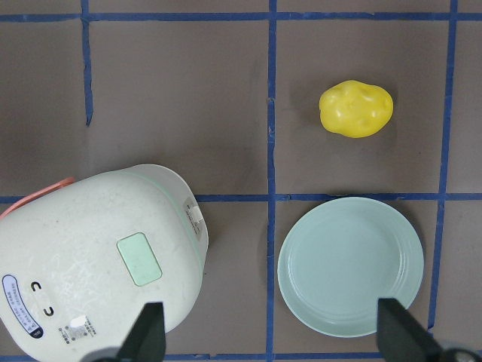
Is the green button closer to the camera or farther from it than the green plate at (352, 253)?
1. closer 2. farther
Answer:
1. closer
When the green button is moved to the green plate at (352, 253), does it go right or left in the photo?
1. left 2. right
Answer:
2. right
